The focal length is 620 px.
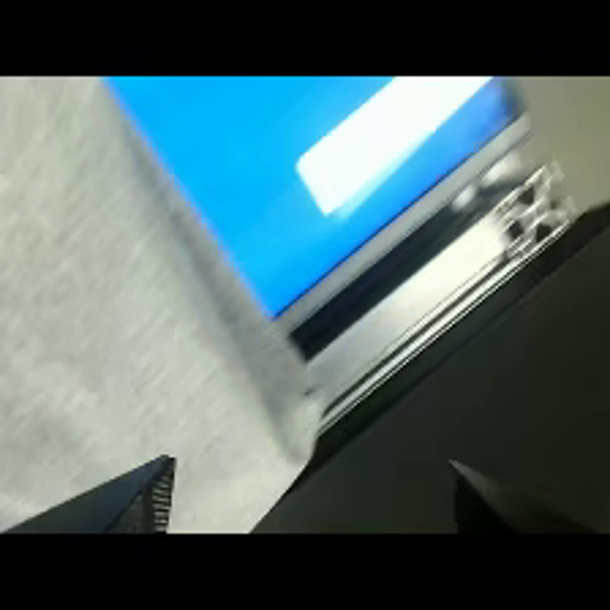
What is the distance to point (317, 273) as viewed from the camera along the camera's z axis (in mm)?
392

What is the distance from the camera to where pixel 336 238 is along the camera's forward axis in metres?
0.39

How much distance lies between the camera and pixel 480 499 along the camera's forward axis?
138 mm

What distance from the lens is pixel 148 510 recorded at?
0.14 meters

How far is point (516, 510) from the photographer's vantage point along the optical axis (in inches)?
5.03

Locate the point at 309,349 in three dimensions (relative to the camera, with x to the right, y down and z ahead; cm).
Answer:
(2.8, 0.7, 39.9)

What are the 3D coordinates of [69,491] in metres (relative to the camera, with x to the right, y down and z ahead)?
(-0.114, 0.089, 0.366)

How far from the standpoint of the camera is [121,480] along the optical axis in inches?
5.65

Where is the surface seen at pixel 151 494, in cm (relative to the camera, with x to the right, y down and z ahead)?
(-2.7, 3.6, 14.6)

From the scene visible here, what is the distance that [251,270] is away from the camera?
1.253ft

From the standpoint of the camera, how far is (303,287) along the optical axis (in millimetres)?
391

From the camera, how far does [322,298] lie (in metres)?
0.40
